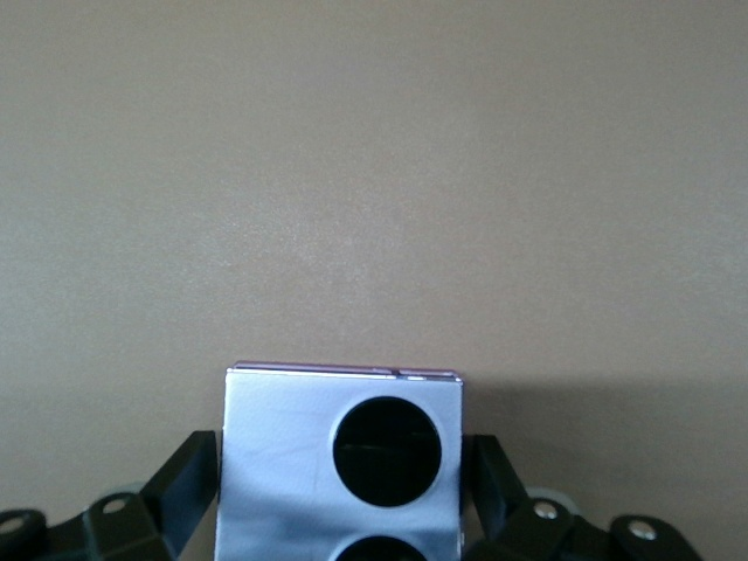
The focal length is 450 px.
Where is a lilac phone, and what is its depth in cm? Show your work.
Location: (341, 462)
Edges: (222, 461), (459, 463)
Span in the image = sqrt((459 - 222)**2 + (463 - 461)**2) = 237 px
Actual span ~ 7.0 cm
Depth = focal length * actual span / span in the image = 450 * 7.0 / 237 = 13.3 cm
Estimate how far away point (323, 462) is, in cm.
13.3
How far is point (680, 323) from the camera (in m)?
0.149
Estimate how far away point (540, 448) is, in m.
0.147
